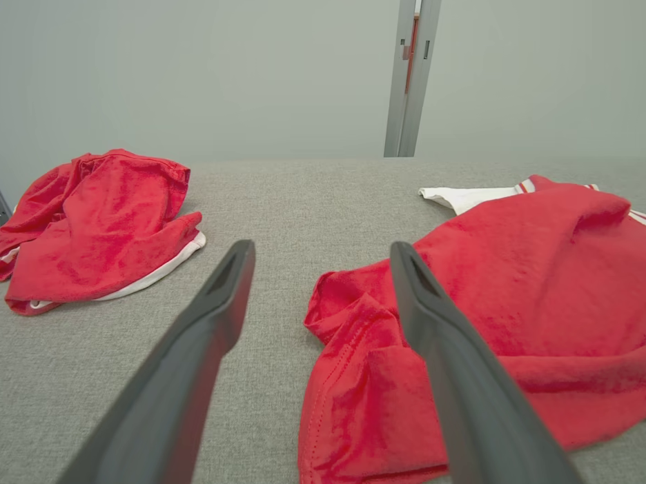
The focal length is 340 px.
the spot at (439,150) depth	818 millimeters
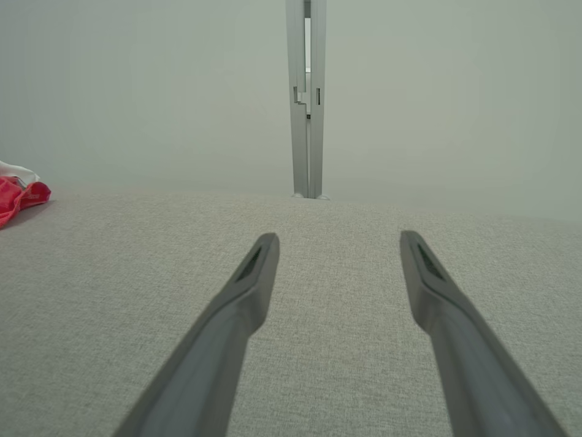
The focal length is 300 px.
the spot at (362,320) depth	255 millimeters
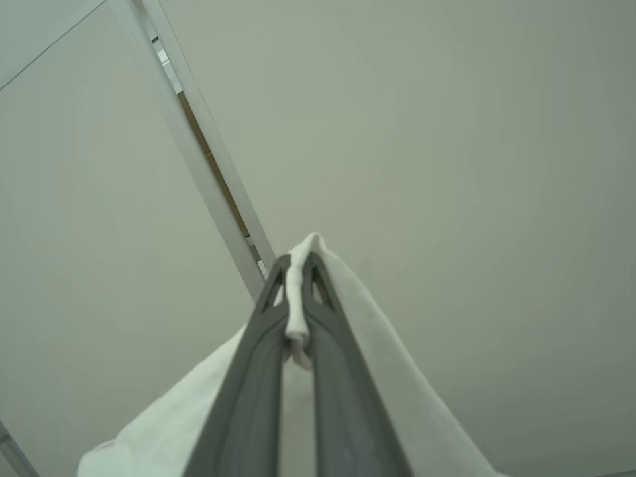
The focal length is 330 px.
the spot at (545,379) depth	616 millimeters
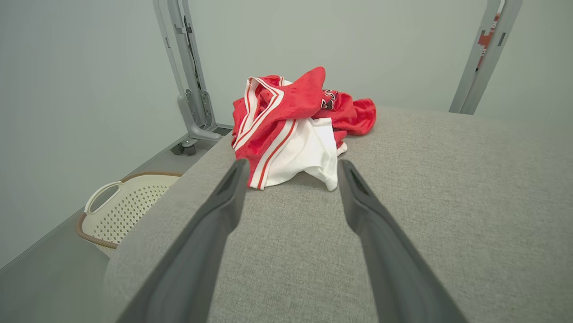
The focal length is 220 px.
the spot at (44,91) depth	503 millimeters
